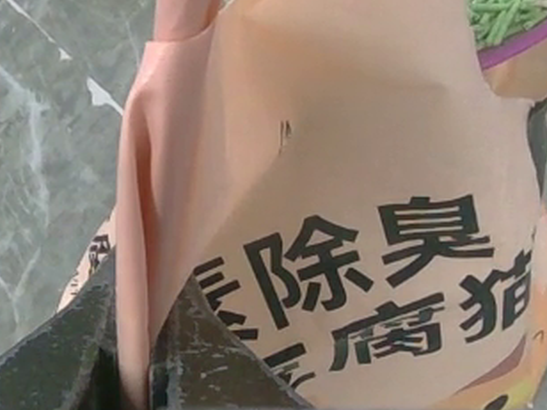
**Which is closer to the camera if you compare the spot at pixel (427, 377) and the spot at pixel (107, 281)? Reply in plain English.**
Looks like the spot at pixel (107, 281).

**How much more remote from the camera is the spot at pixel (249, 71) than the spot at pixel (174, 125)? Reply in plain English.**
Depth difference is 2.7 cm.

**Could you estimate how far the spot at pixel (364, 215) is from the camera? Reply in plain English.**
I'd say 14.4 cm.

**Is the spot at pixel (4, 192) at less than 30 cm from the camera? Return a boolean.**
False

